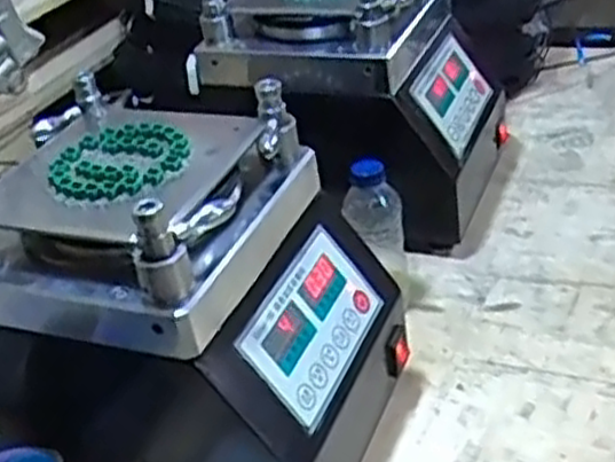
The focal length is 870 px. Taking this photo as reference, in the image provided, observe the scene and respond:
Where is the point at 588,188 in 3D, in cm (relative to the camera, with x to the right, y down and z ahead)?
(33.3, -5.0, 102.6)

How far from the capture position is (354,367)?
2.246 feet

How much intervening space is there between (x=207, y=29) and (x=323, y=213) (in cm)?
29.9

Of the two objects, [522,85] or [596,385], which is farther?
[522,85]

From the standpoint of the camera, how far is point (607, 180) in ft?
3.378

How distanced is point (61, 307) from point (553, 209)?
0.621 m

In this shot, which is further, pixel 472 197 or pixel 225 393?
pixel 472 197

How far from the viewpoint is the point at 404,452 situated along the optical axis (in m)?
0.740

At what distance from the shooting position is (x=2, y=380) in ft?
2.356

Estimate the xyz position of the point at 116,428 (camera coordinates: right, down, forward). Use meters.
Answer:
(-0.171, 0.176, 0.793)

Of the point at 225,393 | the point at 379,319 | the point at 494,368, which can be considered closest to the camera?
the point at 225,393

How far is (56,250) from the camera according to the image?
618mm

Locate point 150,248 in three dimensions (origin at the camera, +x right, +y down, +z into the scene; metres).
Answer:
(-0.097, 0.011, 0.545)

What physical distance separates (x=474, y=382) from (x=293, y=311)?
23.0 centimetres

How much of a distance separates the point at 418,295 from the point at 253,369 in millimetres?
339

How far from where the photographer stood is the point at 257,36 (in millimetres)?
919

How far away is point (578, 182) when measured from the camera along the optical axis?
1030mm

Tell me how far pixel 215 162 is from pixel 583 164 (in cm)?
58.6

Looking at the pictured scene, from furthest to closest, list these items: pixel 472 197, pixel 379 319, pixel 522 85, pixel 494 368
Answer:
pixel 522 85 > pixel 472 197 > pixel 494 368 > pixel 379 319

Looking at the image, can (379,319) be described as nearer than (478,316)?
Yes

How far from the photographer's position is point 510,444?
28.70 inches

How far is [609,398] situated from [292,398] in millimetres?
309

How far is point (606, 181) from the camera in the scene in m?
1.029
